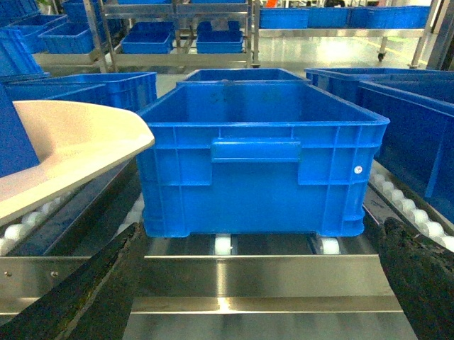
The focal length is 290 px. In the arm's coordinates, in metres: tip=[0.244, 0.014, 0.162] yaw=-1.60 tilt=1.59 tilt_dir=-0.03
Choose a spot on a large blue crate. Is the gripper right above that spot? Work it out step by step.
Large blue crate: at (245, 159)
Where the gripper would land: (253, 295)
Offset right in the image ≈ 0.003 m
Offset up in the image ≈ 0.216 m
Image right, in the arm's axes = (cos(yaw), sin(yaw)) = (cos(-1.60), sin(-1.60)) = (-0.029, -1.000)
Image up, in the arm's axes = (-sin(yaw), cos(yaw)) = (1.000, -0.029)
Move = offset right × image right + offset up × image up = 0.003 × (-0.029, -1.000) + 0.216 × (1.000, -0.029) = (0.216, -0.009) m
Target = tip + move = (0.244, 0.014) + (0.216, -0.009) = (0.460, 0.005) m
Distance to move = √(0.216² + (-0.009)²) = 0.216 m
Lined up (within 0.02 m)? 0.216 ≥ 0.02, so no
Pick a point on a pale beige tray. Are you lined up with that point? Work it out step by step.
Pale beige tray: at (81, 139)
Where the gripper would land: (253, 295)
Offset right in the image ≈ -0.176 m
Offset up in the image ≈ 0.208 m
Image right, in the arm's axes = (cos(yaw), sin(yaw)) = (cos(-1.60), sin(-1.60)) = (-0.029, -1.000)
Image up, in the arm's axes = (-sin(yaw), cos(yaw)) = (1.000, -0.029)
Move = offset right × image right + offset up × image up = -0.176 × (-0.029, -1.000) + 0.208 × (1.000, -0.029) = (0.213, 0.170) m
Target = tip + move = (0.244, 0.014) + (0.213, 0.170) = (0.457, 0.184) m
Distance to move = √(0.213² + 0.170²) = 0.273 m
Lined up (within 0.02 m)? 0.273 ≥ 0.02, so no
